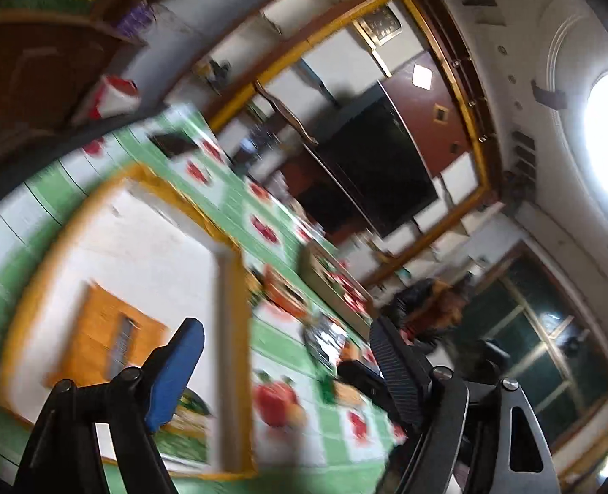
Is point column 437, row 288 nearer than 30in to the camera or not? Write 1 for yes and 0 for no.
0
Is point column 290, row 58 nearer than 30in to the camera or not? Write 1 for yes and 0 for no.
0
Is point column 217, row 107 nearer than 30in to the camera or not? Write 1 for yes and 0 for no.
0
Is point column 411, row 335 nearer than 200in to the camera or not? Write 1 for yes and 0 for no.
1
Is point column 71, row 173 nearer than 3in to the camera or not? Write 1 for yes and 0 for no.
0
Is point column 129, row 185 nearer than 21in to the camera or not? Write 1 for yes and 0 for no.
1
